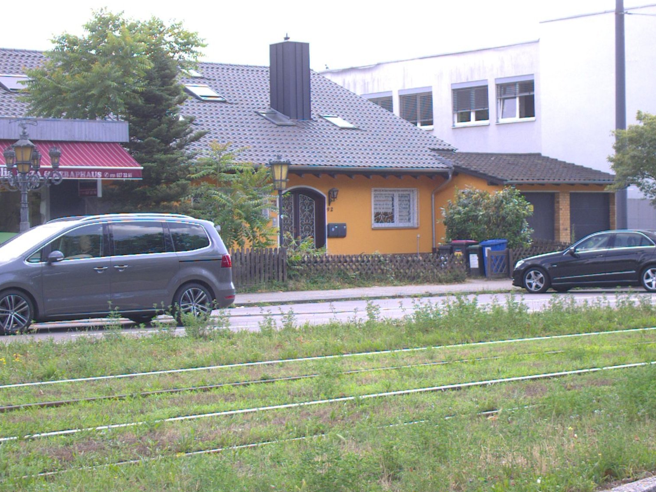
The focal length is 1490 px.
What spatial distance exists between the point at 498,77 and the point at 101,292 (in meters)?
40.9

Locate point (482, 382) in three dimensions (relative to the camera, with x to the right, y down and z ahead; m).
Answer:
(1.43, 1.25, 13.84)

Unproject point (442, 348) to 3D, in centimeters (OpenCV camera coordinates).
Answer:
(132, 117, 1720)

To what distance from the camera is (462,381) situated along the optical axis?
13.8 metres

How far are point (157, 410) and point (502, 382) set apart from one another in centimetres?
363

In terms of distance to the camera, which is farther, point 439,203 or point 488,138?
point 488,138

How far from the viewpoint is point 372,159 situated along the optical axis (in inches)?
1845

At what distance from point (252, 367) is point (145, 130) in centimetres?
2318

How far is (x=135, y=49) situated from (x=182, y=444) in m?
28.9

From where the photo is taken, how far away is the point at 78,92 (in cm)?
3823

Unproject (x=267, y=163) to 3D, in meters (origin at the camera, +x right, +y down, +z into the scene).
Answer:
(-1.49, -2.02, 36.90)

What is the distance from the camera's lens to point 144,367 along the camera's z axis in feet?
49.3

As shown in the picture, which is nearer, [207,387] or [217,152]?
[207,387]

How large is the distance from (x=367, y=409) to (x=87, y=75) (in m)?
28.5

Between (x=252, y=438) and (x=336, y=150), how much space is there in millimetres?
36747

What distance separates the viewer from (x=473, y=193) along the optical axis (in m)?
43.3

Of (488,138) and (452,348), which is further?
(488,138)

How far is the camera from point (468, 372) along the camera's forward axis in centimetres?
1472

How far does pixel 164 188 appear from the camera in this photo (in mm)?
37421

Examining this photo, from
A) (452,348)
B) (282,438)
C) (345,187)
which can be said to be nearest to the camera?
(282,438)

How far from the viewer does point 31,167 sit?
34.4 metres

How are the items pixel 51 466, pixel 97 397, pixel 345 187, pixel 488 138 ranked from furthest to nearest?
pixel 488 138
pixel 345 187
pixel 97 397
pixel 51 466

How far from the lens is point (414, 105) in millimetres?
64576
